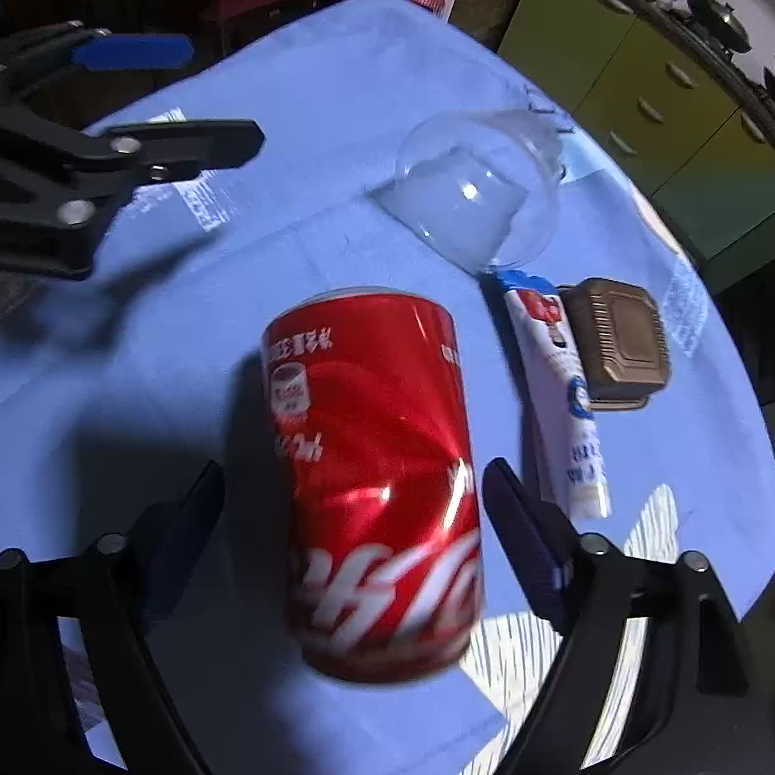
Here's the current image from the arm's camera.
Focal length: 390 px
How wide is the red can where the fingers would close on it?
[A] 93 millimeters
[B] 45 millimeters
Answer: [B]
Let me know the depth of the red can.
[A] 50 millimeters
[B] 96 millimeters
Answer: [B]
